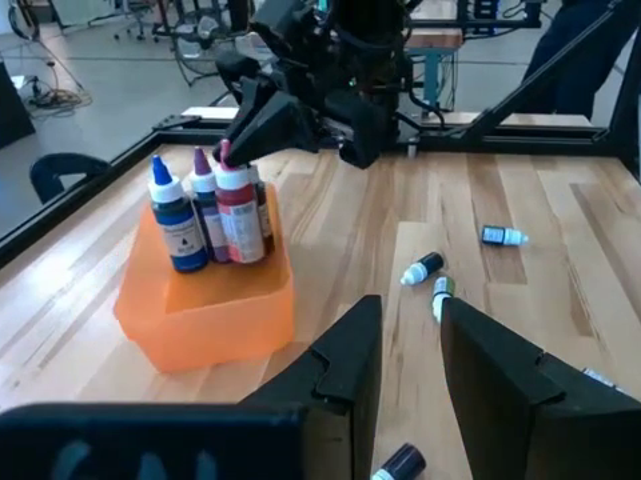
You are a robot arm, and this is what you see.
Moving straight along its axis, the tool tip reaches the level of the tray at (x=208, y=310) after 18cm.
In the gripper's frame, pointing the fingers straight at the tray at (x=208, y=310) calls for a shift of 13cm left and 9cm down.
